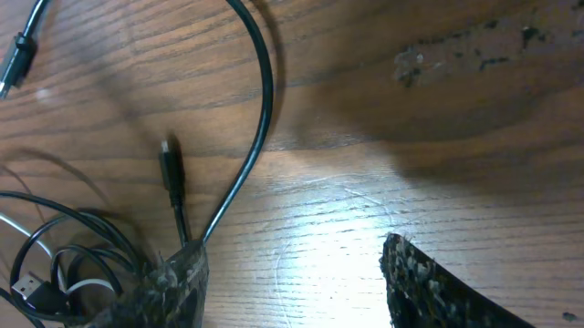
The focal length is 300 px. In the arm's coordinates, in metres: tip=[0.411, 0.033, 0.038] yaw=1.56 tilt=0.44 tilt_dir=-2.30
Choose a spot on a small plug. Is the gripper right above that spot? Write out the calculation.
Small plug: at (16, 63)
Spot straight below the gripper: (323, 223)
Offset right in the picture ≈ -0.201 m
Offset up in the picture ≈ 0.083 m
Picture right, in the arm's axes = (cos(yaw), sin(yaw)) = (cos(1.56), sin(1.56)) = (0.011, 1.000)
Picture up, in the arm's axes = (-sin(yaw), cos(yaw)) = (-1.000, 0.011)
Move = offset right × picture right + offset up × picture up = -0.201 × (0.011, 1.000) + 0.083 × (-1.000, 0.011) = (-0.085, -0.200) m
Target = tip + move = (0.411, 0.033) + (-0.085, -0.200) = (0.326, -0.167) m
Length of the move = √((-0.085)² + (-0.200)²) = 0.217 m
Lined up (within 0.02 m)? 0.217 ≥ 0.02, so no
